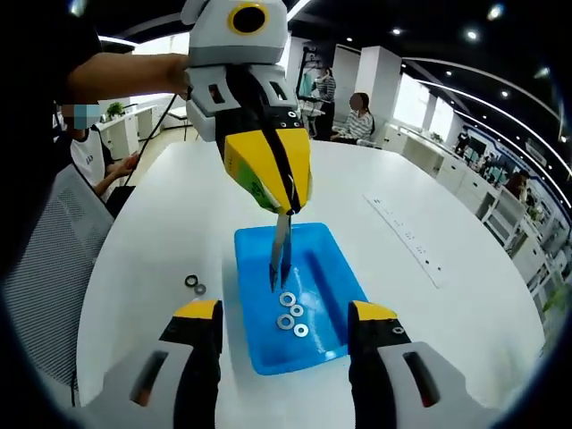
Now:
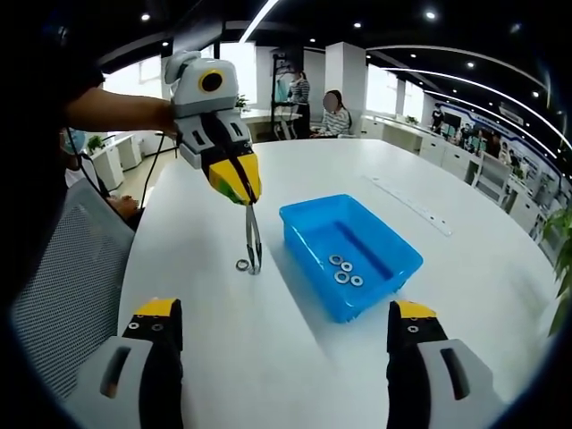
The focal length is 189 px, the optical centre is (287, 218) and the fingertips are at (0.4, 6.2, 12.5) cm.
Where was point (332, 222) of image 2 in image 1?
[302, 251]
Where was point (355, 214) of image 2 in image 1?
[326, 248]
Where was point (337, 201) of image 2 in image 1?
[310, 230]
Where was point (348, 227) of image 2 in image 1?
[318, 261]
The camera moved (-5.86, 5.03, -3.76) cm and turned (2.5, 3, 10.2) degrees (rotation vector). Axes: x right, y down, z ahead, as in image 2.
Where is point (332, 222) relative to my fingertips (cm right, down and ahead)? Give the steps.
Same point in image 1: (302, 251)
Lens distortion: small
Without the rotation = (302, 251) rotated by (-2.5, -3, -10.2) degrees = (299, 257)
Disparity in y = 257 - 222 = 35 px
Pixels from centre = 257 - 218 = 39 px
Depth = (focal length · move down - pixels from centre · move ahead) / disparity = (189 · 5.03 - 39 · (-3.76)) / 35 = (950.67 - (-146.64)) / 35 = 1097.31 / 35 = 31.4 cm
Right of the camera = (x - centre x) · depth / focal length = (332 - 287) · 31.4 / 189 = 7.5 cm
Down from the camera = (y - centre y) · depth / focal length = (222 - 218) · 31.4 / 189 = 0.7 cm
From the fingertips = (right, down, depth) - fingertips = (7.5, 0.7, 31.4) - (0.4, 6.2, 12.5) = (7.1, -5.5, 18.9) cm
Would closing now pinch that exact spot? no
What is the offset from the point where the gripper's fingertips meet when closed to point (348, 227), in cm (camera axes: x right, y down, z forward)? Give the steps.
Same point in image 1: (318, 261)
Lens distortion: small
Without the rotation = (318, 261) rotated by (-2.5, -3, -10.2) degrees = (316, 264)
Disparity in y = 264 - 227 = 37 px
Pixels from centre = 264 - 218 = 46 px
Depth = (focal length · move down - pixels from centre · move ahead) / disparity = (189 · 5.03 - 46 · (-3.76)) / 37 = (950.67 - (-172.96)) / 37 = 1123.63 / 37 = 30.4 cm
Right of the camera ≈ 10.2 cm
Down from the camera ≈ 1.5 cm
From the fingertips = (right, down, depth) - fingertips = (10.2, 1.5, 30.4) - (0.4, 6.2, 12.5) = (9.8, -4.7, 17.9) cm
Would closing now pinch that exact spot? no
